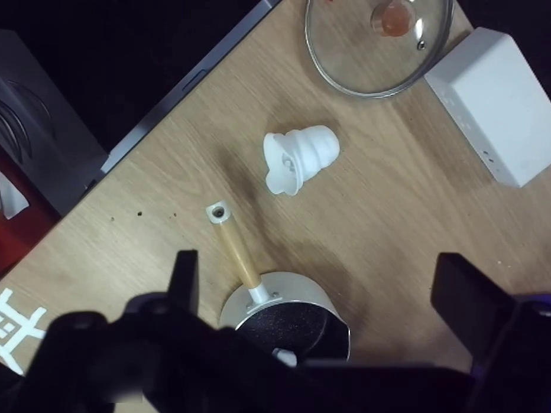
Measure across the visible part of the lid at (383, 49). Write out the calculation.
True size ≈ 16.2 cm
Opposite edges: (308, 49), (443, 49)
Apparent size = 443 - 308 = 135 px
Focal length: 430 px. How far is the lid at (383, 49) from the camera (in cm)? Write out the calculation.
Depth = focal length · true size / apparent size = 430 · 16.2 / 135 = 51.6 cm
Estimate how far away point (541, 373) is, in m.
0.086
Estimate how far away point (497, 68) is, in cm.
47.9
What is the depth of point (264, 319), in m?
0.611
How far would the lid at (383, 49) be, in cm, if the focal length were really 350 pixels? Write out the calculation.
Depth = focal length · true size / apparent size = 350 · 16.2 / 135 = 42.0 cm
